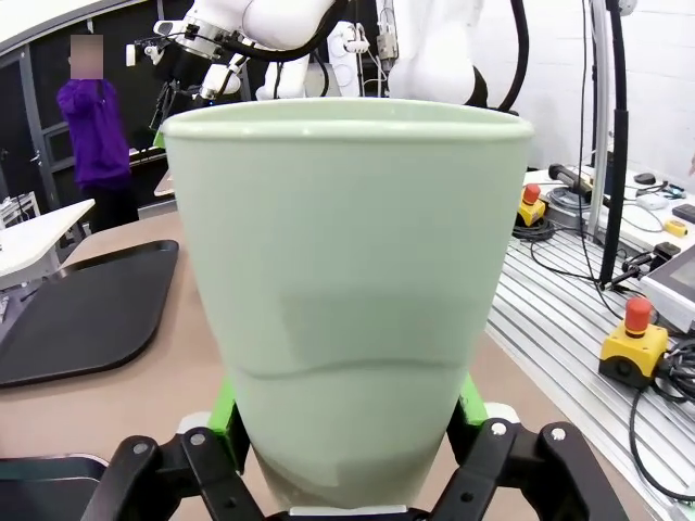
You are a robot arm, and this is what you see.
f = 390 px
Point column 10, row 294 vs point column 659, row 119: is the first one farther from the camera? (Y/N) Y.
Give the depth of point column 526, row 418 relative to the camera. Looks like 24.8 centimeters.
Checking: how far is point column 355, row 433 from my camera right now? I'd say 8.7 centimeters.
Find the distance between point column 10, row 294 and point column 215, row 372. Close to 381.7 centimeters.
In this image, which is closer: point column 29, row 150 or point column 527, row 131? Point column 527, row 131.
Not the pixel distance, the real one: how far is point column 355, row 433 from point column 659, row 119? I get 235.7 centimeters.
